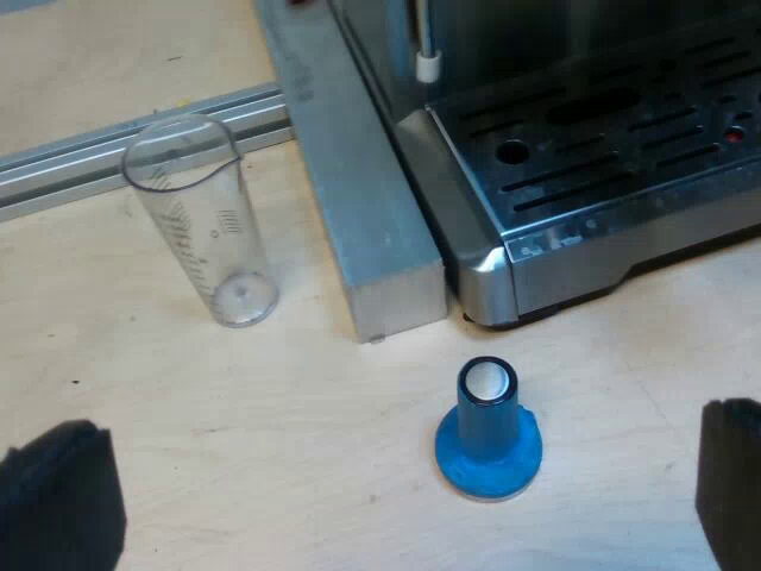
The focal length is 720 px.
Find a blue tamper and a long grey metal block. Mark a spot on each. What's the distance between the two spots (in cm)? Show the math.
Blue tamper: pixel (488, 434), depth ≈ 30.7 cm
Long grey metal block: pixel (356, 201), depth ≈ 39.1 cm
Difference in the image plane ≈ 12.7 cm
Depth difference = 39.1 - 30.7 = 8.4 cm
Total distance = sqrt(difference in the image plane^2 + depth difference^2) = sqrt(12.7^2 + 8.4^2) = 15.2 cm
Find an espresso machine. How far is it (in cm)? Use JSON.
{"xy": [500, 255], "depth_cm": 35.3}
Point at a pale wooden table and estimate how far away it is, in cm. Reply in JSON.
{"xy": [296, 416], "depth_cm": 37.2}
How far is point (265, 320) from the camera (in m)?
0.413
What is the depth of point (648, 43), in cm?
43.6
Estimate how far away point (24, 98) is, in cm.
57.2
